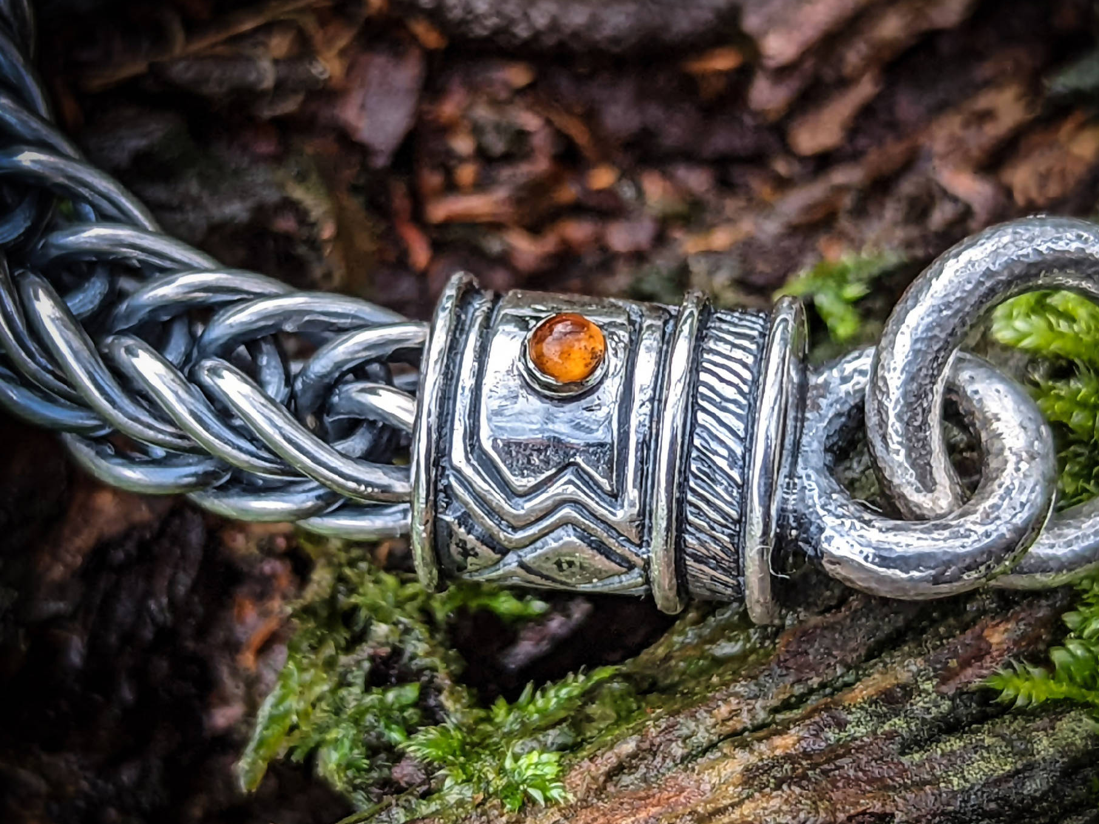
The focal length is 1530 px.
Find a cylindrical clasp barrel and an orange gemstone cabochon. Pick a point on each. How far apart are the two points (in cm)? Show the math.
Cylindrical clasp barrel: pixel (604, 443), depth ~ 5.9 cm
Orange gemstone cabochon: pixel (567, 347), depth ~ 5.8 cm
Difference across the image ~ 0.4 cm
Depth difference = 5.9 - 5.8 = 0.1 cm
Straight-line distance = sqrt(difference across the image**2 + depth difference**2) = sqrt(0.4**2 + 0.1**2) = 0.4 cm
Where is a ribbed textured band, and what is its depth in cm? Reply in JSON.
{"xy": [720, 452], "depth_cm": 5.8}
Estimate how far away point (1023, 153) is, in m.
0.072
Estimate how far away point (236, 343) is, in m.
0.063
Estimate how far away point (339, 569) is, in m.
0.071
